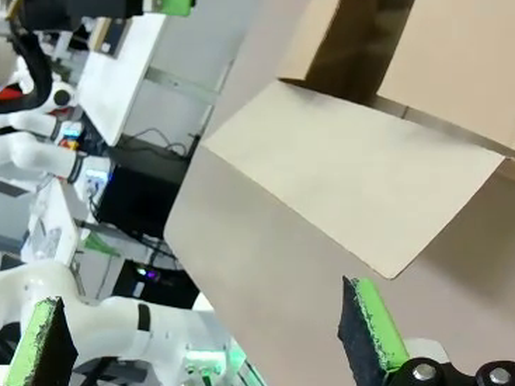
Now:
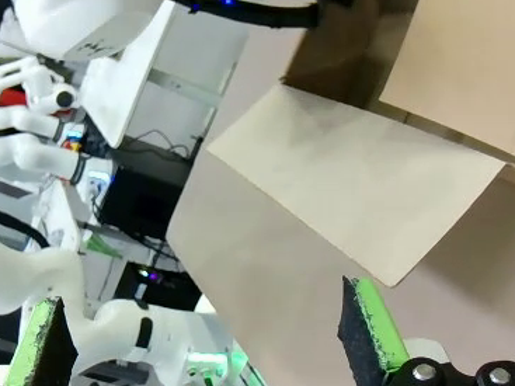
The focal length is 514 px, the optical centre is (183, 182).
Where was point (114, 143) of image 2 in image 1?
[111, 142]
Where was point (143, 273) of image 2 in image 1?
[141, 271]
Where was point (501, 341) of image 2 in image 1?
[502, 339]
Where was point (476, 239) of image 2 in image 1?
[475, 235]
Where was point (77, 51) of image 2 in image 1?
moved
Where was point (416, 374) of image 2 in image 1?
on the gripper
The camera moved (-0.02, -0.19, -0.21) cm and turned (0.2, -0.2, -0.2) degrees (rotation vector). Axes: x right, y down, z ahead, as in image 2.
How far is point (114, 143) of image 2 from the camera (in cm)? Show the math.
Match in image 1: (111, 142)
Lens distortion: small
Corrected for the turn = (111, 142) rotated by (-0.2, 0.2, 0.2) degrees = (113, 144)
Disparity in x = 113 − 114 = -1 px, too small to triangulate
Estimated depth ≈ 178.7 cm
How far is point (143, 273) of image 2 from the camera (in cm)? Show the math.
Match in image 1: (141, 271)
Lens distortion: small
Corrected for the turn = (141, 271) rotated by (-0.2, 0.2, 0.2) degrees = (142, 273)
Disparity in x = 142 − 143 = -1 px, too small to triangulate
Estimated depth ≈ 213.3 cm
